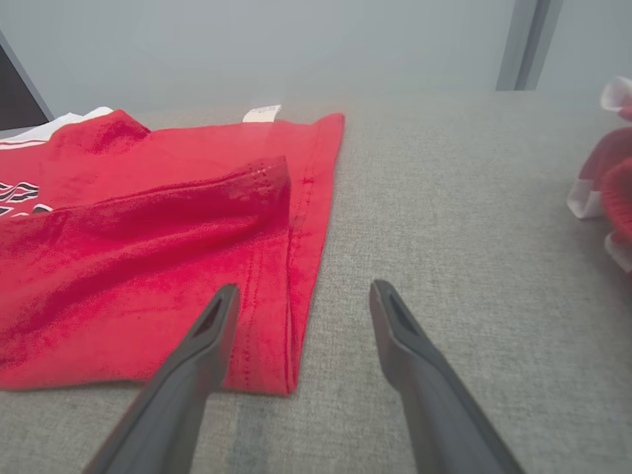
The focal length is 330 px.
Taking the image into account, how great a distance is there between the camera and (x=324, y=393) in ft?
0.36

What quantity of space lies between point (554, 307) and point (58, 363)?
0.643ft

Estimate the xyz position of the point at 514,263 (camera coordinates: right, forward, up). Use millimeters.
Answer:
(86, 143, -12)

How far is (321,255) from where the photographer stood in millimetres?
153

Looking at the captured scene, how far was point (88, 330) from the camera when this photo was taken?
4.97 inches

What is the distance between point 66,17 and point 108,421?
812 millimetres

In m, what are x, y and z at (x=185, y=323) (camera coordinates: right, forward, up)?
(-0.052, 0.124, -0.035)

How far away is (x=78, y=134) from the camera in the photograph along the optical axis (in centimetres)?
25.1

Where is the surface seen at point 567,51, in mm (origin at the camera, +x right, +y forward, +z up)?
(399, 542, 296)

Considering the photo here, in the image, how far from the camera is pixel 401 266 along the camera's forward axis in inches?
5.77

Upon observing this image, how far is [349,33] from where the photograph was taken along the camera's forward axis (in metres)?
0.57

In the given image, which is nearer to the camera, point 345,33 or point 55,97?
point 345,33

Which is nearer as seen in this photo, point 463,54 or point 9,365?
point 9,365

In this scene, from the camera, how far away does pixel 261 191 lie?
0.14m

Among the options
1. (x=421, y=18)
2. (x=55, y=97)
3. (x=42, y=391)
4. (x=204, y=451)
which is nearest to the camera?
(x=204, y=451)

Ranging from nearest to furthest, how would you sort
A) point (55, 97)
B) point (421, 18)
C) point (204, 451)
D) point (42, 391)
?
point (204, 451) → point (42, 391) → point (421, 18) → point (55, 97)

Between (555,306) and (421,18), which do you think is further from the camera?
(421,18)

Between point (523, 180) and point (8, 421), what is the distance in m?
0.27

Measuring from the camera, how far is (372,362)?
11.5 cm

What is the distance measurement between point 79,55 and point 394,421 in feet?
2.83

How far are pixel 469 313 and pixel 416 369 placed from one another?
6.4 cm

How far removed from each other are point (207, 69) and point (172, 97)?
109 millimetres

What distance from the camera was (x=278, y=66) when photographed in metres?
0.62
